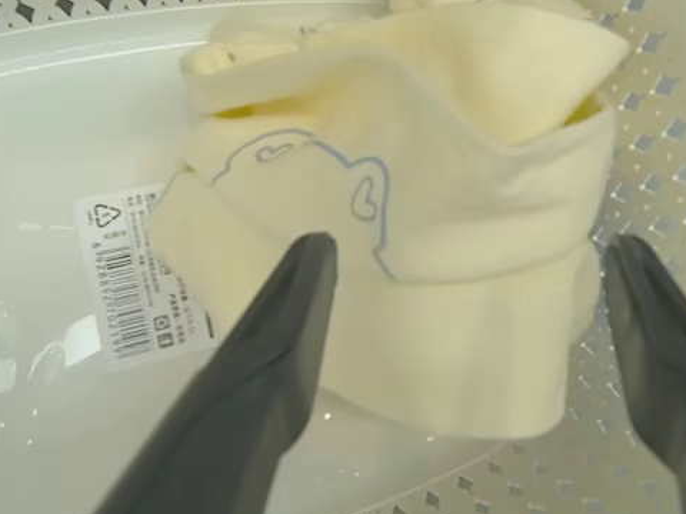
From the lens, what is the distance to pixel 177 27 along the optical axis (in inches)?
9.92

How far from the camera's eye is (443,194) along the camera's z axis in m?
0.155

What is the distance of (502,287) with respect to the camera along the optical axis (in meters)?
0.162

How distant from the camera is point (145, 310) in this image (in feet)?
0.870

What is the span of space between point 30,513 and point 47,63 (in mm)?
150

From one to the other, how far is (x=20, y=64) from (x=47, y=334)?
93 millimetres

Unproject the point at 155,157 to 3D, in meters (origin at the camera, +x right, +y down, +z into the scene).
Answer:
(-0.068, -0.037, 0.268)

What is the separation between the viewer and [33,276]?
263 millimetres

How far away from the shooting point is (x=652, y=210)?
176mm

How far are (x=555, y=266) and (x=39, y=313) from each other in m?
0.183

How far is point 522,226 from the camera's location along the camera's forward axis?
15.5 cm

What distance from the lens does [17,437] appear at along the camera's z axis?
26.0cm

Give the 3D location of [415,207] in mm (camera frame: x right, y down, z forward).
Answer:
(16, -11, 160)

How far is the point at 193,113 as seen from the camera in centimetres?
25.8

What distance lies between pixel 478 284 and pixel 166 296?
0.138 meters

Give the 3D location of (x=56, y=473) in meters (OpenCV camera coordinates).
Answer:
(-0.092, 0.070, 0.261)
